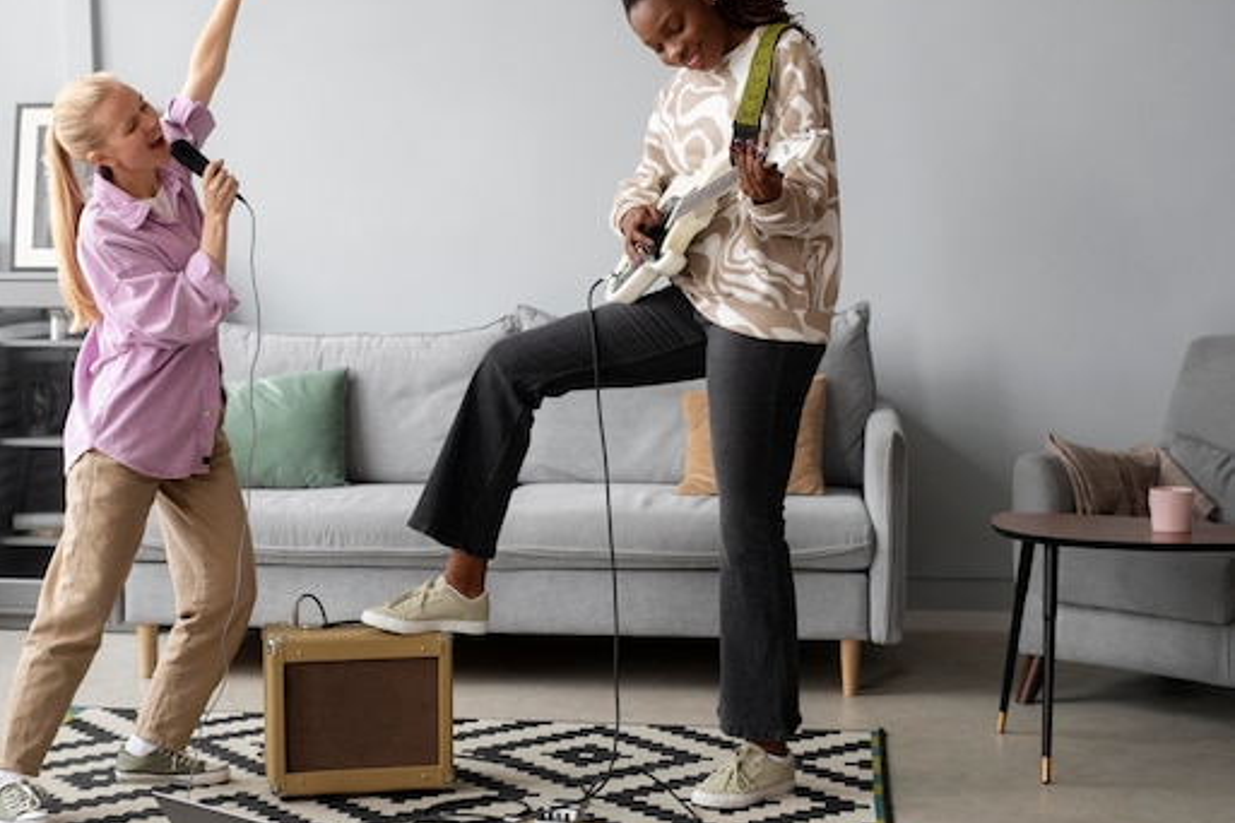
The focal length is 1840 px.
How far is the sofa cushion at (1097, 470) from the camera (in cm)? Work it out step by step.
Edges: (1049, 448), (1160, 466)
Physical size ≈ 26.5 cm
Size in pixels = sqrt((1160 - 1049)^2 + (466 - 448)^2) = 112 px
Distance = focal length * physical size / size in pixels = 1840 * 26.5 / 112 = 435.4 cm
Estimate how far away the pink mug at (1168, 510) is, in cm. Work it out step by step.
Edges: (1170, 485), (1170, 535)
Physical size ≈ 9.9 cm
Size in pixels = 535 - 485 = 50 px
Distance = focal length * physical size / size in pixels = 1840 * 9.9 / 50 = 364.3 cm
